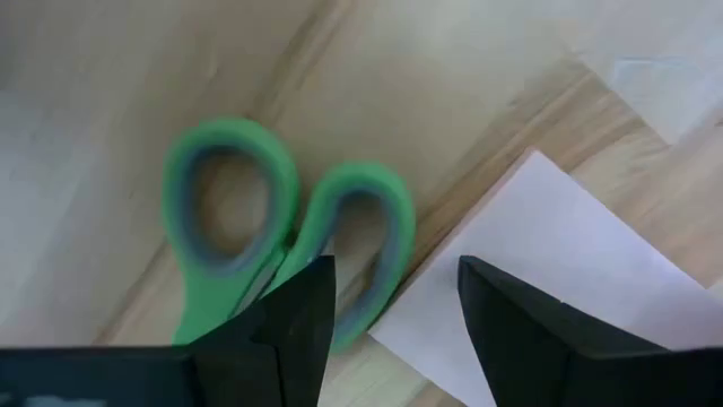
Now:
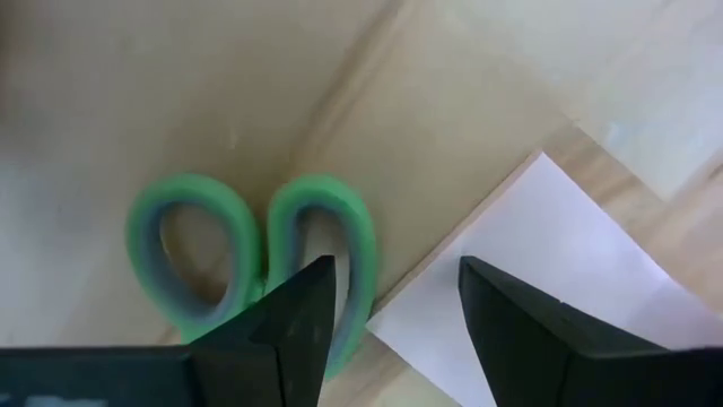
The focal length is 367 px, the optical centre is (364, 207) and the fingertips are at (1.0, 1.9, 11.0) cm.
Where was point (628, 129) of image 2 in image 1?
[635, 64]
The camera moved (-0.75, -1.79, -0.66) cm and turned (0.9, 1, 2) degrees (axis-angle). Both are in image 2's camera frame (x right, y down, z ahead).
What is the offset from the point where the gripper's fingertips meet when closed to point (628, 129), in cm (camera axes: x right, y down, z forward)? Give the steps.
Same point in image 1: (635, 64)
Lens distortion: small
Corrected for the turn = (635, 64) rotated by (-0.9, -1, -2) degrees = (619, 63)
Parallax in y = 63 − 129 = -66 px
Pixels from centre = 63 − 207 = -144 px
Depth = (focal length × move down − pixels from centre × move ahead) / parallax = (367 × (-1.79) − (-144) × (-0.66)) / (-66) = (-656.93 − 95.04) / (-66) = -751.97 / (-66) = 11.4 cm
Right of the camera = (x − centre x) × depth / focal length = (628 − 364) × 11.4 / 367 = 8.2 cm
Down from the camera = (y − centre y) × depth / focal length = (129 − 207) × 11.4 / 367 = -2.4 cm
Offset = (right, down, depth) − fingertips = (8.2, -2.4, 11.4) − (1.0, 1.9, 11.0) = (7.2, -4.3, 0.4) cm
Between the fingers? no
